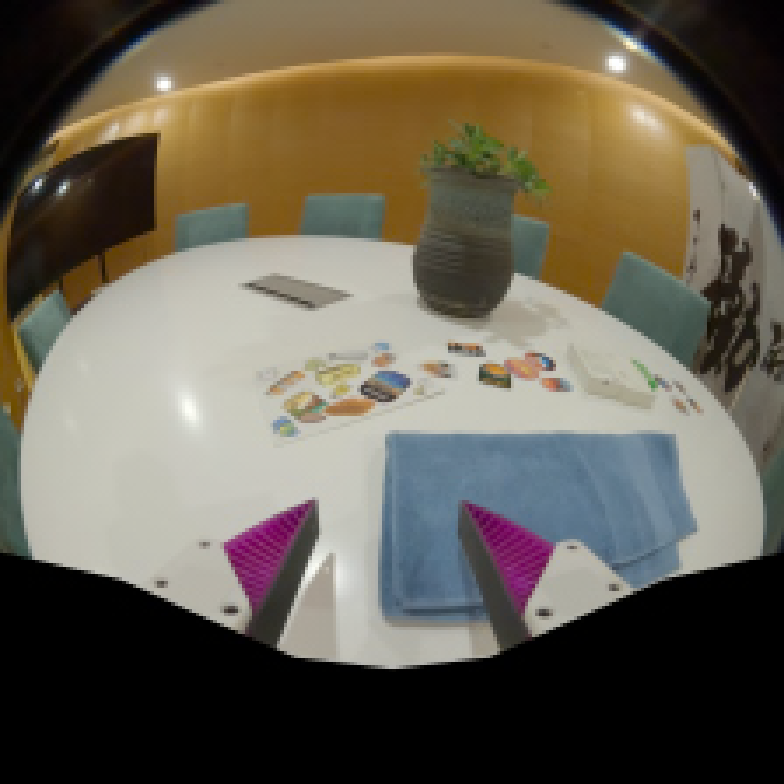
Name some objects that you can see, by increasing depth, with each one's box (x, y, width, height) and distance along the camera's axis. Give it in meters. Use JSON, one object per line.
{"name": "blue towel", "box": [378, 434, 318, 189], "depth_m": 0.237}
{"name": "colorful sticker", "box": [273, 416, 25, 22], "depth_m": 0.313}
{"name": "colorful sticker", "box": [284, 392, 42, 32], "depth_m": 0.337}
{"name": "sticker sheet", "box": [256, 343, 196, 101], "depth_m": 0.347}
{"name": "green plant", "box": [420, 122, 130, 78], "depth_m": 0.356}
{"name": "colorful sticker", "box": [360, 371, 50, 31], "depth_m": 0.380}
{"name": "colorful sticker", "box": [480, 364, 31, 24], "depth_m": 0.414}
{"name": "colorful sticker", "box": [420, 360, 38, 18], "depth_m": 0.419}
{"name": "colorful sticker", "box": [504, 357, 35, 25], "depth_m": 0.437}
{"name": "dark ceramic vase", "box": [413, 168, 105, 150], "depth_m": 0.478}
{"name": "teal chair", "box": [511, 214, 39, 66], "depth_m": 1.212}
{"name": "teal chair", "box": [175, 203, 73, 49], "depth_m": 1.350}
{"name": "teal chair", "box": [301, 192, 84, 46], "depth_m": 1.470}

